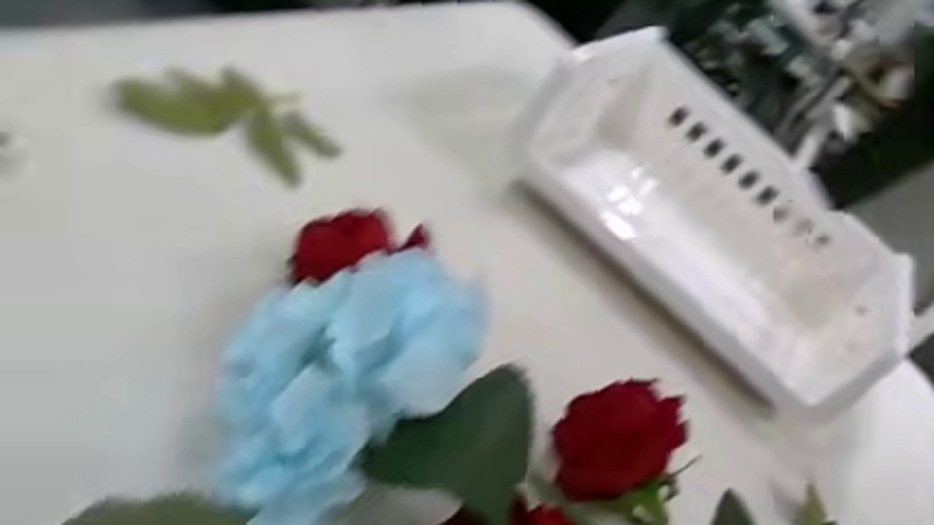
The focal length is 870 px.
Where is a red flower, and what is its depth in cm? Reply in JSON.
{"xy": [609, 444], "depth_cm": 50.5}
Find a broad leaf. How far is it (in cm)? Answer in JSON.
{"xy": [484, 444], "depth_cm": 35.8}
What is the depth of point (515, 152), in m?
0.727
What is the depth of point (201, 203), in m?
0.506
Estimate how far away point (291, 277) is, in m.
0.472
